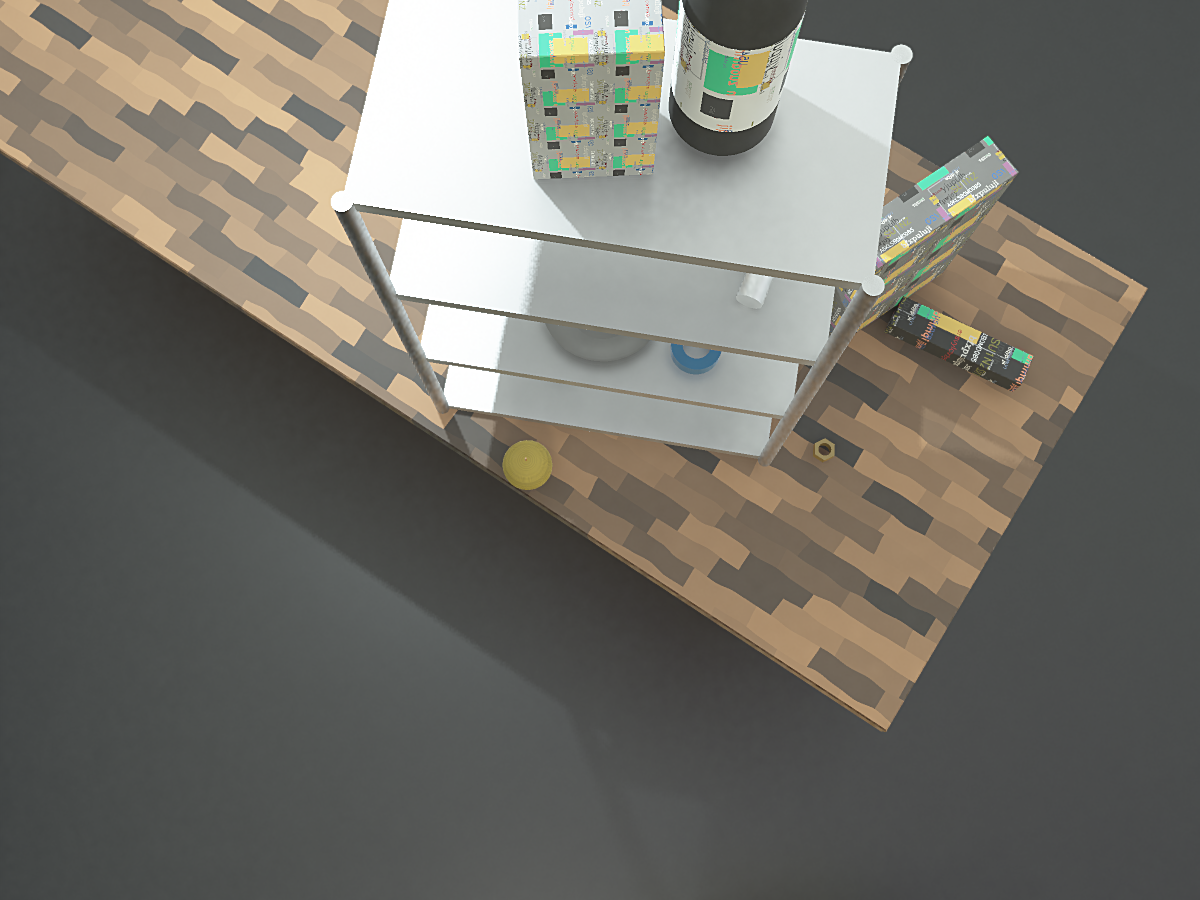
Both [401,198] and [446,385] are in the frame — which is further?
[446,385]

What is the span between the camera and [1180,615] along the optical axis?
7.038 feet

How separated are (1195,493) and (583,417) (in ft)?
4.269

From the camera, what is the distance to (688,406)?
1559 mm

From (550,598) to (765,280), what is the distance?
1132 mm

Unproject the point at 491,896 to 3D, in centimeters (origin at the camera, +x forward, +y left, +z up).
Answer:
(203.5, 18.6, -76.7)

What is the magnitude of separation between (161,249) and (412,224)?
0.616 m

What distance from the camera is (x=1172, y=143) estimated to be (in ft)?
7.734

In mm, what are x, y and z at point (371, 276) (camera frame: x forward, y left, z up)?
(1094, 211, 160)

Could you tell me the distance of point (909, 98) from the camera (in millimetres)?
2379

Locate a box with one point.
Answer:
(959, 344)

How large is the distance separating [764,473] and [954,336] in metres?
0.309

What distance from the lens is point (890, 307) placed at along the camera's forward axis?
1592 mm

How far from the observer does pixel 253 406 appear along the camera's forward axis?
2.233m

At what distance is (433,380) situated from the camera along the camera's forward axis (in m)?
1.434

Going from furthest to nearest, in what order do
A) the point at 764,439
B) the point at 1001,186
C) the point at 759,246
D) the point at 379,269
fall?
the point at 764,439
the point at 1001,186
the point at 379,269
the point at 759,246

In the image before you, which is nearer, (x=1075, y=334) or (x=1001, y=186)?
(x=1001, y=186)

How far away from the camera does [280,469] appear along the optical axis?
2.206 metres
